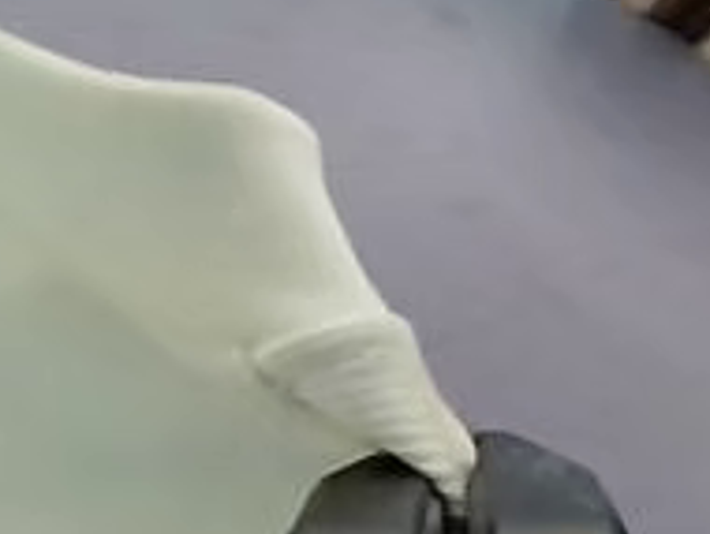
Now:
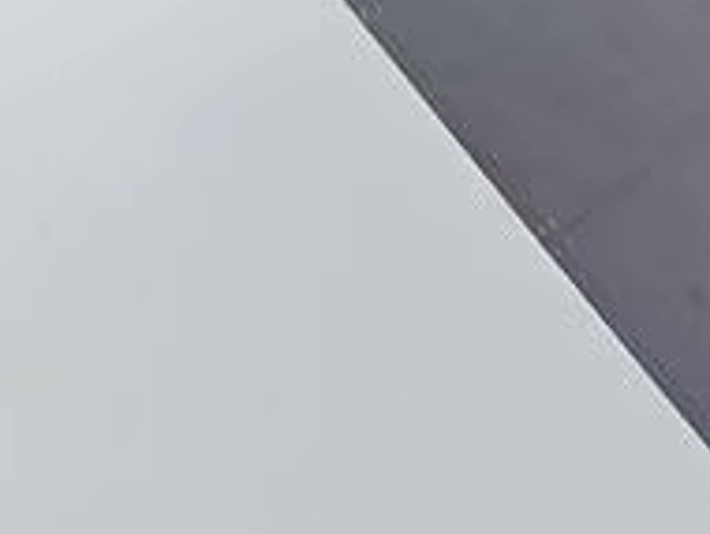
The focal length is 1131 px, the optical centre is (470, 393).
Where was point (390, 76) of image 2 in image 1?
out of view
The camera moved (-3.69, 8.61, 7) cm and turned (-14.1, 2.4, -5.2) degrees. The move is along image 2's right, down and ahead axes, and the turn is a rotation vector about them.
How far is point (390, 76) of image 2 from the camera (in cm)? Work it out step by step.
Same point in image 1: out of view, so can't triangulate
Depth by eye ≈ 34.5 cm
